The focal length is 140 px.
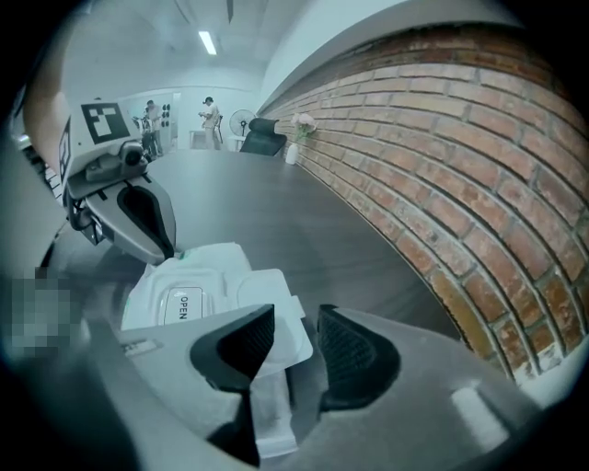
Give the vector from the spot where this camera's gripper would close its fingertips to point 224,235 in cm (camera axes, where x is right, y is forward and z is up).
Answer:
(-11.3, 10.8, 5.0)

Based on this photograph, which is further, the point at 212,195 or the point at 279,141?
the point at 279,141

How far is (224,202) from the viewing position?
0.29m

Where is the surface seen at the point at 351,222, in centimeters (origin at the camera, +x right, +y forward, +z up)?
(15.5, 37.5, 3.4)

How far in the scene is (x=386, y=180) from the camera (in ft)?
1.15

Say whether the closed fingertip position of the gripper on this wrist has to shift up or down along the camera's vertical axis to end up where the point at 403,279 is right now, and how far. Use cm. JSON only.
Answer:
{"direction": "down", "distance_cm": 4.1}

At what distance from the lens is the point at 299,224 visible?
0.30 metres

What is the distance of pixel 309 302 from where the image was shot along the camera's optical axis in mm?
164

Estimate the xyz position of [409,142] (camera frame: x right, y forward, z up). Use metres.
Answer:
(0.299, 0.266, 0.244)

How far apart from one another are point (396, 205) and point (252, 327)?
41.4cm

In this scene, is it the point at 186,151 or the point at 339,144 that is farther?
the point at 186,151

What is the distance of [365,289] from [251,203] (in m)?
0.29

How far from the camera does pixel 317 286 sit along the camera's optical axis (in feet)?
0.60

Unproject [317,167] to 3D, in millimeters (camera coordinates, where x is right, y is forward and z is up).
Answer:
(112, 698, 356)

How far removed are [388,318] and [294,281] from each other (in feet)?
0.50

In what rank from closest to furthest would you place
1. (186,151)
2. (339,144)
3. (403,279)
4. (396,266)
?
(403,279), (396,266), (339,144), (186,151)

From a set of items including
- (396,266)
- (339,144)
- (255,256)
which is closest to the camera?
(255,256)

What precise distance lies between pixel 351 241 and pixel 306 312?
195 millimetres

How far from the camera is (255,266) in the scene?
0.19 m

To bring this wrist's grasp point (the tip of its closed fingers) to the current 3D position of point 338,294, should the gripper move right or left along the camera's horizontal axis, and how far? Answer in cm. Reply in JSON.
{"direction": "right", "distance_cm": 6.6}

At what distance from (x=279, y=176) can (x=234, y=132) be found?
417.4 cm

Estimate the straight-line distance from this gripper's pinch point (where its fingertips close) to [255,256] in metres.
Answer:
0.11

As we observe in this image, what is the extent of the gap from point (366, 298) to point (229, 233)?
9.63 inches

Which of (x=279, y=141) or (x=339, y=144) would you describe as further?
(x=279, y=141)

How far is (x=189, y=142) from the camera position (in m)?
2.95

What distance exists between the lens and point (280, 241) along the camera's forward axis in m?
0.24

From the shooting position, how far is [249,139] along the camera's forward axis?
121.3cm
